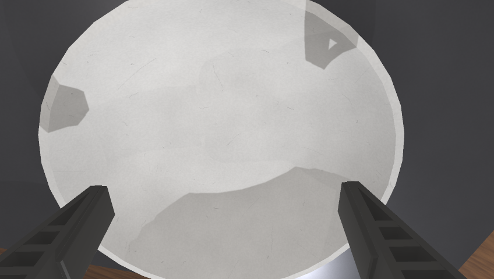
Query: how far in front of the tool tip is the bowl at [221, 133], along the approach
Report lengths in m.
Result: 0.041 m
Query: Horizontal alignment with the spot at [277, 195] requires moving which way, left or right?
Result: right
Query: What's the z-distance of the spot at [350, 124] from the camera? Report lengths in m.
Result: 0.136 m
